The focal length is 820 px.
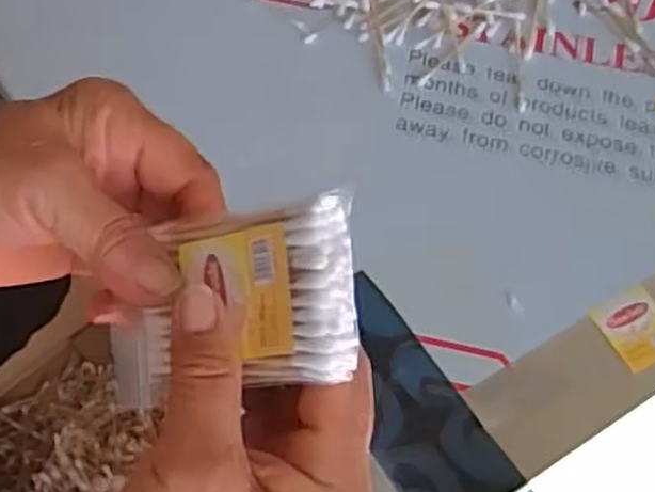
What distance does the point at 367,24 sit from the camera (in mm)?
560

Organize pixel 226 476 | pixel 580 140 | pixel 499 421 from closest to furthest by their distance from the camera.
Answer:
pixel 226 476
pixel 499 421
pixel 580 140

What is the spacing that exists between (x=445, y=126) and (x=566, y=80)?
0.303 ft

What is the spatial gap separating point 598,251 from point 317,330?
31.7 centimetres

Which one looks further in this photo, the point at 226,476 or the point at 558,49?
the point at 558,49

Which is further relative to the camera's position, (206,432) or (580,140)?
(580,140)

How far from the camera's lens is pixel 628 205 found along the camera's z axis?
1.726 feet

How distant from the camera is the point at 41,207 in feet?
0.822

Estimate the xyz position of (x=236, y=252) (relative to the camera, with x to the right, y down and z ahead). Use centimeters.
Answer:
(-2.8, 0.2, 25.4)

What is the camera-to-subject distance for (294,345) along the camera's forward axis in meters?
0.240

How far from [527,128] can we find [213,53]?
216 mm

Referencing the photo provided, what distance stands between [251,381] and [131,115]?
3.98 inches

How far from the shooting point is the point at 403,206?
1.673ft

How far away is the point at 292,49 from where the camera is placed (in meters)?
0.559

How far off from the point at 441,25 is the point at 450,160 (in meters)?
0.102

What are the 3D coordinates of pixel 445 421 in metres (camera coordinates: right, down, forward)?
(0.063, 0.095, 0.447)

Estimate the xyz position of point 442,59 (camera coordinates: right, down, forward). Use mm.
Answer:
(75, -124, 562)

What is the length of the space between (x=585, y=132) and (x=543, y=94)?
0.123 feet

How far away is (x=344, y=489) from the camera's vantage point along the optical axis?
9.08 inches

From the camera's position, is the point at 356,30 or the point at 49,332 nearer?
the point at 356,30

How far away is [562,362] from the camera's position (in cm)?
47.1

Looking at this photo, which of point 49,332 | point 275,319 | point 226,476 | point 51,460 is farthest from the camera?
point 49,332

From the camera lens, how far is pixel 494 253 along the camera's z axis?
19.62 inches
